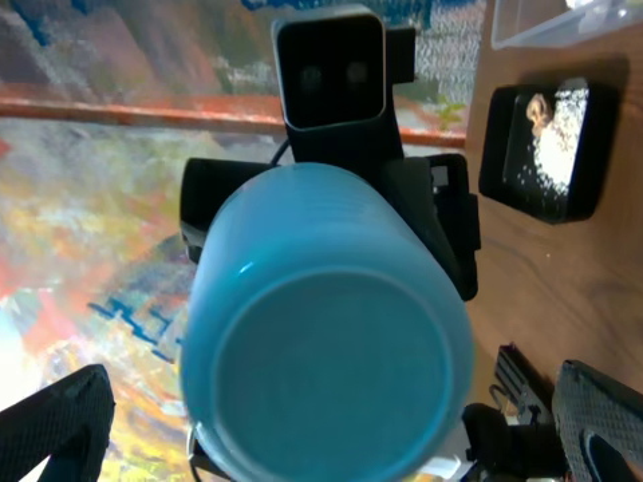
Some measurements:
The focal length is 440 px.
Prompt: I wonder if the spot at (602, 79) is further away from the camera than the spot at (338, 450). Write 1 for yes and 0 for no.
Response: 1

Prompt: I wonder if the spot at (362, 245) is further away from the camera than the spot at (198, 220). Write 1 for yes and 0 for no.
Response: 0

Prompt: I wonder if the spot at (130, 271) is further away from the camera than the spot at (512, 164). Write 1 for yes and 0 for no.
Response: 1

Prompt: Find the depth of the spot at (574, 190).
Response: 21.0 inches.

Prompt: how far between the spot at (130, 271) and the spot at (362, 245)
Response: 42.5 inches.

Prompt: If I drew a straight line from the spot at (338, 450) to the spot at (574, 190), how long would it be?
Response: 22.1 inches.

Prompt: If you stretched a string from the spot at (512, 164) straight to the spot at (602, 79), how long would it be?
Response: 7.8 inches.

